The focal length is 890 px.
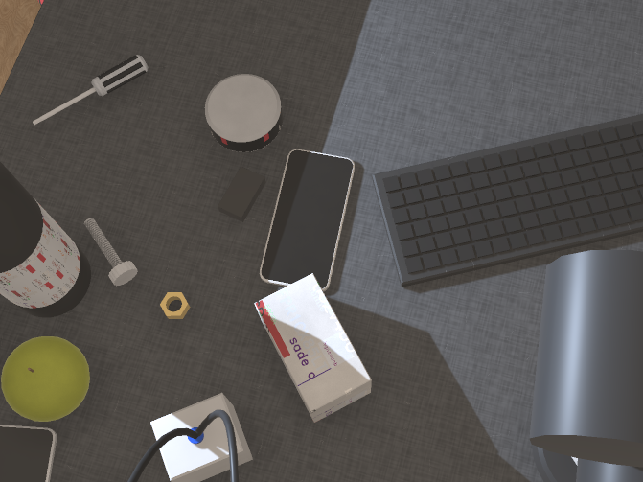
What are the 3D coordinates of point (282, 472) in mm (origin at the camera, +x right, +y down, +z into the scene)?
(-39, 231, 890)

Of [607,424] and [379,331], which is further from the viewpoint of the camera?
[379,331]

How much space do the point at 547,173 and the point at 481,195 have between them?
0.078 meters

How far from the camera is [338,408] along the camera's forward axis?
90.1 cm

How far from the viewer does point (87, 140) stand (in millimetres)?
1021

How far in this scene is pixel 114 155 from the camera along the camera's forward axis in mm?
1013

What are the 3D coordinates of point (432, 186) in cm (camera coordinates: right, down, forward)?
(12.1, -5.9, 96.7)

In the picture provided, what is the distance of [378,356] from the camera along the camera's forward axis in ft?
3.033

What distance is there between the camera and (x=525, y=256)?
0.942 metres

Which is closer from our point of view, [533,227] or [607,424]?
[607,424]

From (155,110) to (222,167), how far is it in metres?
0.108

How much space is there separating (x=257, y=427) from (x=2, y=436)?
10.12 inches

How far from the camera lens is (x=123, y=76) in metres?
1.024

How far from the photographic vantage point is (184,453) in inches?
32.24

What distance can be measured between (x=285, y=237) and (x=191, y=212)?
0.363 ft

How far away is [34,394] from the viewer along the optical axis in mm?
852

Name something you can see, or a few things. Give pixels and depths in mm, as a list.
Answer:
- box (313, 347): 858 mm
- bolt (119, 267): 939 mm
- can (243, 112): 986 mm
